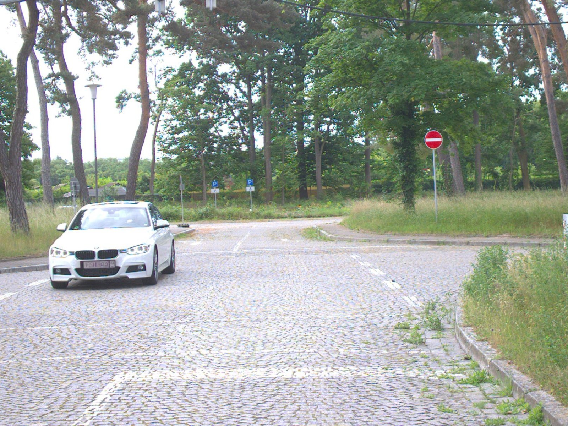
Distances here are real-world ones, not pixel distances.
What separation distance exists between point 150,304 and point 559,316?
8.30 m

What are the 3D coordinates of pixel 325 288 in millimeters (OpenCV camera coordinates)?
(652, 1187, 19367)

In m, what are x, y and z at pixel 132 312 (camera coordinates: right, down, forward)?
(-2.04, 1.33, 16.40)

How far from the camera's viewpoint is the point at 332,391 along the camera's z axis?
946 centimetres

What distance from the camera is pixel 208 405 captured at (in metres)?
8.87

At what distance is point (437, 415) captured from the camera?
336 inches

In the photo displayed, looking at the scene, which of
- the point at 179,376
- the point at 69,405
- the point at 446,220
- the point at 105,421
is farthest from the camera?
the point at 446,220

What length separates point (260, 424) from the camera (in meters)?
8.04

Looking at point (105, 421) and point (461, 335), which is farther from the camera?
point (461, 335)

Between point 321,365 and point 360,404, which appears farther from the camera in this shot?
point 321,365

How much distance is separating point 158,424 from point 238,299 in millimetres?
9402

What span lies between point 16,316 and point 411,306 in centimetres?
533

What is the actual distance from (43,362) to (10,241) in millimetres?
24732

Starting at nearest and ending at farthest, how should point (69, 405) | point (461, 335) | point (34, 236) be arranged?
1. point (69, 405)
2. point (461, 335)
3. point (34, 236)

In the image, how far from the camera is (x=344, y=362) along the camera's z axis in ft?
36.2

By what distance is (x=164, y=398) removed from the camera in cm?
916

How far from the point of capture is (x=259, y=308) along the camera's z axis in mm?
16133

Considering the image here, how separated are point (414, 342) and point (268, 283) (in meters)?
8.11

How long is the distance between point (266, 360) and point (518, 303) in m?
2.62

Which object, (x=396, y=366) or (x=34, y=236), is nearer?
(x=396, y=366)

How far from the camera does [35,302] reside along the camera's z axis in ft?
60.9

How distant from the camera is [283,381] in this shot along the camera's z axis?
9988 millimetres

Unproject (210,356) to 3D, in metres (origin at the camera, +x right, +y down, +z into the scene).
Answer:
(-0.70, 1.36, 11.62)
